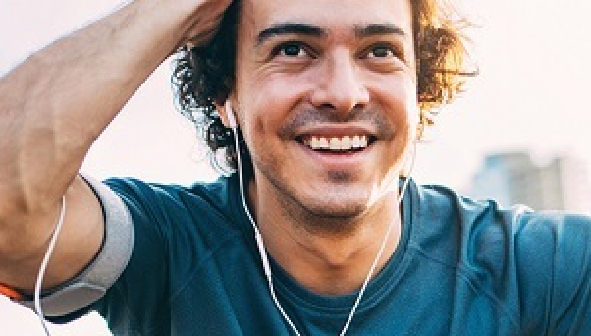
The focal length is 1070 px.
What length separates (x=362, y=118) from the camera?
1.88 m

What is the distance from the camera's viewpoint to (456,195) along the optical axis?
2.02m

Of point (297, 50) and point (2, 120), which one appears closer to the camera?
point (2, 120)

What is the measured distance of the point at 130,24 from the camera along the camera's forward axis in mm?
1782

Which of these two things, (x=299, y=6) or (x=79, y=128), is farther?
(x=299, y=6)

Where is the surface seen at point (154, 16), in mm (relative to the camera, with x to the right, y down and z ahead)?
(-227, -244, 1808)

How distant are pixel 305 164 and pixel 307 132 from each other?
0.19 feet

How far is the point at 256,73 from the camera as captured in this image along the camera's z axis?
1.96 m

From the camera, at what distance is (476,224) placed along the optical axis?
1944mm

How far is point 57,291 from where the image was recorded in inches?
64.4

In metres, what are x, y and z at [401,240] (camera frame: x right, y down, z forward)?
(0.19, 0.13, 1.92)

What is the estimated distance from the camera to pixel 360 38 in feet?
6.35

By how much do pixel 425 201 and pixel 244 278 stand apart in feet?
1.31

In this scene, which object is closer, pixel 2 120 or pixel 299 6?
pixel 2 120

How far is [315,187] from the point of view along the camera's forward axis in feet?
6.02

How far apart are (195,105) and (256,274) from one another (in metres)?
0.88

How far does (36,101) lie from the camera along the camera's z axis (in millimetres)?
1641

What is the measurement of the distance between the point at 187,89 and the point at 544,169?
60.8m

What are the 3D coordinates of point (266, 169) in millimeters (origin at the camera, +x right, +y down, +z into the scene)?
(-51, 4, 1910)

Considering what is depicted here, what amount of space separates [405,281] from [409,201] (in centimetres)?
19

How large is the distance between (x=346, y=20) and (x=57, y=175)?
617 mm
